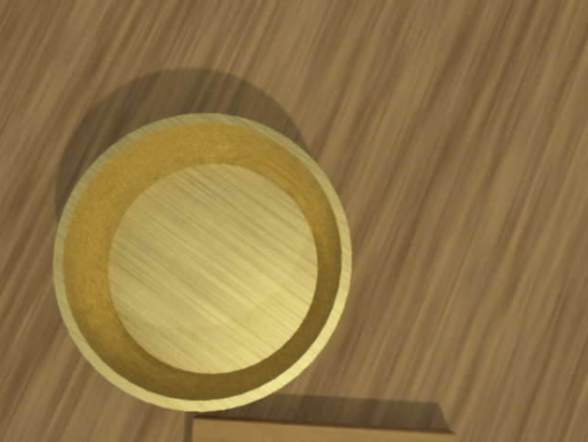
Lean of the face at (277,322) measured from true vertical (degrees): 90
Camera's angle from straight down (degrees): 10
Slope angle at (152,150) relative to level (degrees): 80
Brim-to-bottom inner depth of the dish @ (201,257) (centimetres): 2.9
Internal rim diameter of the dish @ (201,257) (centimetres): 9.2
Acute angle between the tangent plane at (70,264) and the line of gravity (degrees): 3
